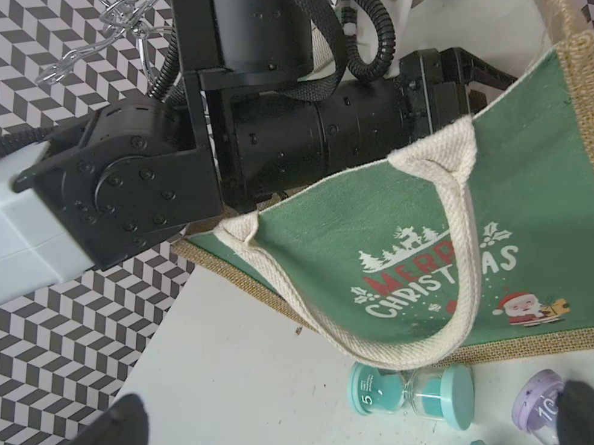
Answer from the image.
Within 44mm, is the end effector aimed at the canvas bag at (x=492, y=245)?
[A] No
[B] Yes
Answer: A
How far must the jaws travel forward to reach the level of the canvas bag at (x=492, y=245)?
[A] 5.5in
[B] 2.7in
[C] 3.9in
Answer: A
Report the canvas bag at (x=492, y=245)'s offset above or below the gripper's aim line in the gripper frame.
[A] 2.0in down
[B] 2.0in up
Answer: A
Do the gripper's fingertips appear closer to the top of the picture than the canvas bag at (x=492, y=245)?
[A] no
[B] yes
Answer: A
